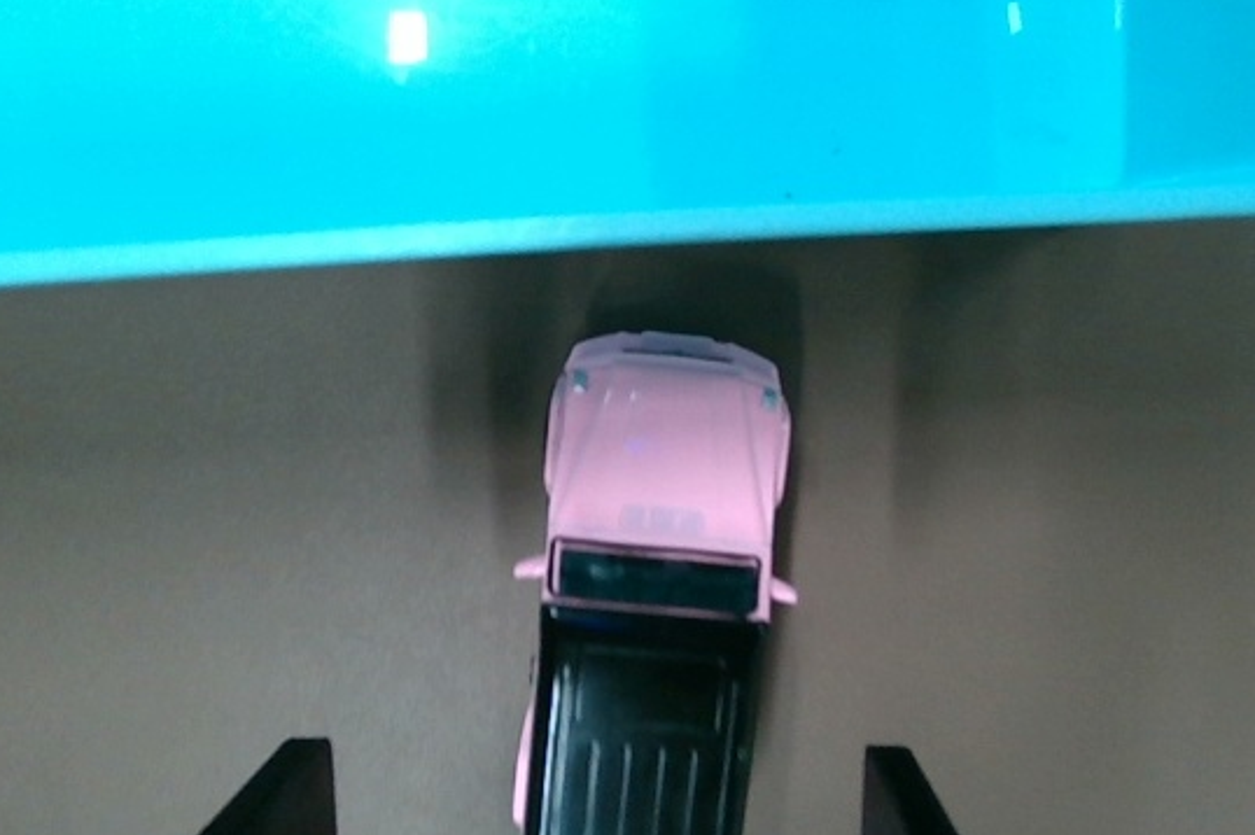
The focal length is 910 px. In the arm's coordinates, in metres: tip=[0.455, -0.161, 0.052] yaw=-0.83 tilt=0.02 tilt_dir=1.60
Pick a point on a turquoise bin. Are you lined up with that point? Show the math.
Turquoise bin: pixel (218, 71)
Going straight down, the gripper lands at: (613, 716)
Offset right in the image ≈ -0.093 m
Offset up in the image ≈ 0.141 m
Image right, in the arm's axes = (cos(yaw), sin(yaw)) = (cos(-0.83), sin(-0.83)) = (0.675, -0.738)
Image up, in the arm's axes = (-sin(yaw), cos(yaw)) = (0.738, 0.675)
Move = offset right × image right + offset up × image up = -0.093 × (0.675, -0.738) + 0.141 × (0.738, 0.675) = (0.041, 0.164) m
Goal = tip + move = (0.455, -0.161) + (0.041, 0.164) = (0.496, 0.003) m
Length of the move = √(0.041² + 0.164²) = 0.169 m
Lined up (within 0.02 m)? 0.169 ≥ 0.02, so no
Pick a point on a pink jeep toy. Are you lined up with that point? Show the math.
Pink jeep toy: pixel (668, 432)
Going straight down, the gripper lands at: (613, 716)
Offset right in the image ≈ 0.012 m
Offset up in the image ≈ 0.057 m
Image right, in the arm's axes = (cos(yaw), sin(yaw)) = (cos(-0.83), sin(-0.83)) = (0.675, -0.738)
Image up, in the arm's axes = (-sin(yaw), cos(yaw)) = (0.738, 0.675)
Move = offset right × image right + offset up × image up = 0.012 × (0.675, -0.738) + 0.057 × (0.738, 0.675) = (0.050, 0.030) m
Goal = tip + move = (0.455, -0.161) + (0.050, 0.030) = (0.505, -0.131) m
Length of the move = √(0.050² + 0.030²) = 0.058 m
Lined up (within 0.02 m)? 0.058 ≥ 0.02, so no
